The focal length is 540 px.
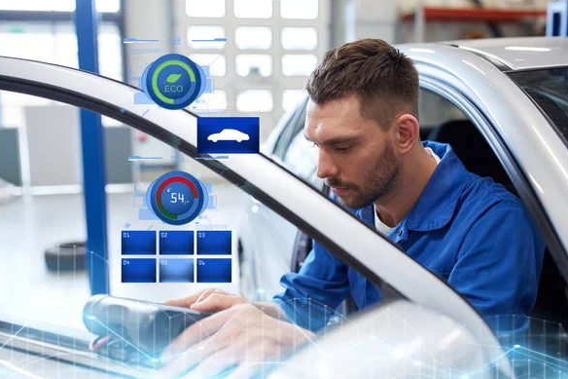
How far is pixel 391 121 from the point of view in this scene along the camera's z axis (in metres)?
1.00

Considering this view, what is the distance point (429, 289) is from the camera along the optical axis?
31.8 inches

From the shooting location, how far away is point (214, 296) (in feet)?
2.81

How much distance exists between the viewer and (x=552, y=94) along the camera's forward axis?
1129 mm

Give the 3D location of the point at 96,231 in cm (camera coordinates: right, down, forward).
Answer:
(-45, 10, 130)

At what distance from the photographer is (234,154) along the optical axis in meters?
0.84

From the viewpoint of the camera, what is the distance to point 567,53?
4.13 feet

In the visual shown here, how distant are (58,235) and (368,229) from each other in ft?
9.88

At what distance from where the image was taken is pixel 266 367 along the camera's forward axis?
79 cm

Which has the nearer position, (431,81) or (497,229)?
(497,229)

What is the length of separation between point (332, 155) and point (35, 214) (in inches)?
72.2

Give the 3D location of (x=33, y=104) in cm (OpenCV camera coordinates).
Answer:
(-50, -17, 108)

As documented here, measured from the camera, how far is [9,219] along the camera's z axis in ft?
4.10

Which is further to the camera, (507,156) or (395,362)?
(507,156)

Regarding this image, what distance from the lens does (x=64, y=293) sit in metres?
0.88

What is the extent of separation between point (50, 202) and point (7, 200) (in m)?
1.88

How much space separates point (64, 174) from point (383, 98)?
1231 millimetres

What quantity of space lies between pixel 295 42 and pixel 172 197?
44cm

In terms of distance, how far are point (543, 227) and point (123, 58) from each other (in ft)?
2.47

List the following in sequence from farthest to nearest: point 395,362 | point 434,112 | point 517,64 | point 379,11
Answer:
point 434,112 > point 379,11 > point 517,64 > point 395,362

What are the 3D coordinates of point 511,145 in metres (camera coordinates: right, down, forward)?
(0.41, -0.08, 0.97)

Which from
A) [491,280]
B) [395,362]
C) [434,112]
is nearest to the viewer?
[395,362]

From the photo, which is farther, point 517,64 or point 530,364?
point 517,64
